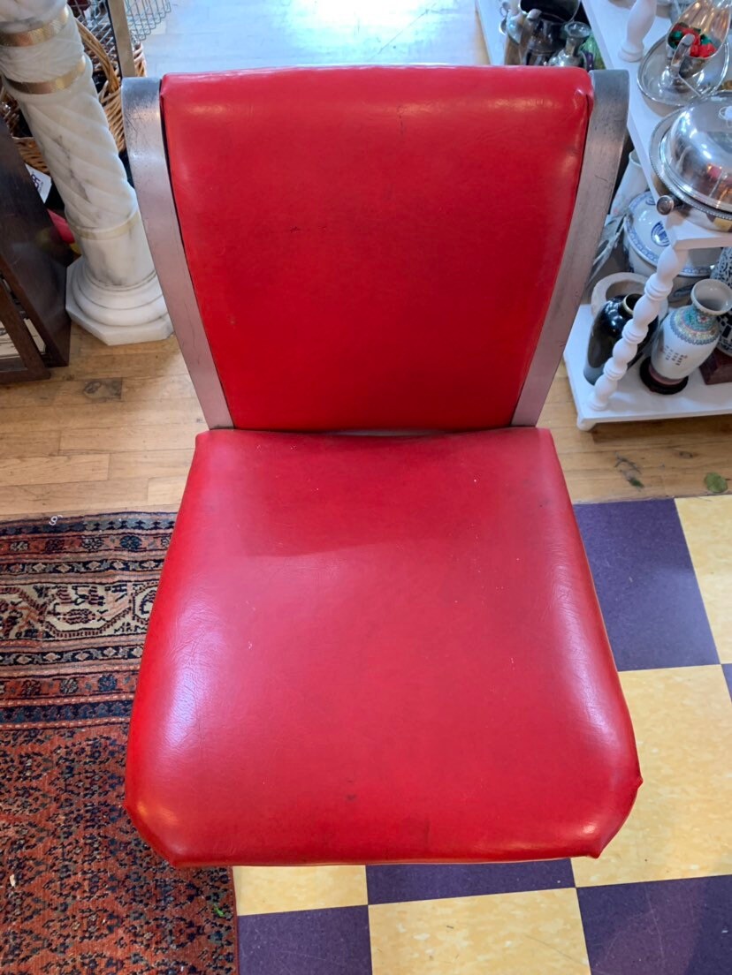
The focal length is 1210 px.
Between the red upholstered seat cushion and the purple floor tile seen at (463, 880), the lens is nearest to the red upholstered seat cushion.
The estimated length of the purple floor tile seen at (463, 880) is 0.27 meters.
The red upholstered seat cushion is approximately 0.46 meters in width.
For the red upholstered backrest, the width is 0.39 meters.
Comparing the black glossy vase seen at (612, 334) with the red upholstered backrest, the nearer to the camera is the red upholstered backrest.
